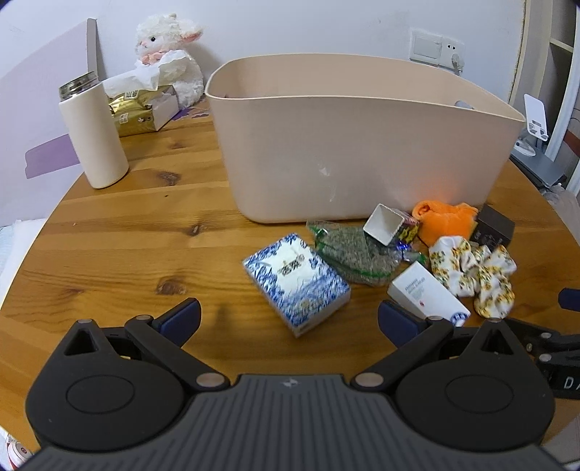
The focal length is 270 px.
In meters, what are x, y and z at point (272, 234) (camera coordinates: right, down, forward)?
(-0.017, -0.002, 0.235)

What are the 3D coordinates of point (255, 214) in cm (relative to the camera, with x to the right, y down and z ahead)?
(-3.0, -1.9, 22.7)

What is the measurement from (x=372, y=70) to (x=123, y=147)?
1.380 ft

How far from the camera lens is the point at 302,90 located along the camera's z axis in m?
0.32

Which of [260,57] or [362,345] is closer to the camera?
[362,345]

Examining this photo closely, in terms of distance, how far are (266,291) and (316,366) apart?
0.06 m

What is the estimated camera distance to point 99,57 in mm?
454

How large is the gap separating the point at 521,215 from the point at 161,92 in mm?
612

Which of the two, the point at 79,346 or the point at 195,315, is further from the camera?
the point at 195,315

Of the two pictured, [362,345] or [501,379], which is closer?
[501,379]

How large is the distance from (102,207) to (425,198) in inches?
14.14

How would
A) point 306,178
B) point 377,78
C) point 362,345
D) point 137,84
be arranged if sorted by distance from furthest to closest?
point 137,84 → point 377,78 → point 306,178 → point 362,345

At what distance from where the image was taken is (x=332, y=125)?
161mm

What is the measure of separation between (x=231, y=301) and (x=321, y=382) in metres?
0.14

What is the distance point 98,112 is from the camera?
240 mm

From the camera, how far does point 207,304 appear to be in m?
0.19

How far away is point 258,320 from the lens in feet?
0.59

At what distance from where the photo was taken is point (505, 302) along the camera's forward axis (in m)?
0.16

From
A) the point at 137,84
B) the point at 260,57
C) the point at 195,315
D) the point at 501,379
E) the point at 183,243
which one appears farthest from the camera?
the point at 137,84

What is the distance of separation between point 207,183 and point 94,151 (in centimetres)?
16.4

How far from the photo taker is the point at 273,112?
0.500ft

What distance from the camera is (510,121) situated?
15.8 cm

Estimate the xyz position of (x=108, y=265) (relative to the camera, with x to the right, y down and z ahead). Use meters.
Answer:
(-0.173, 0.027, 0.213)
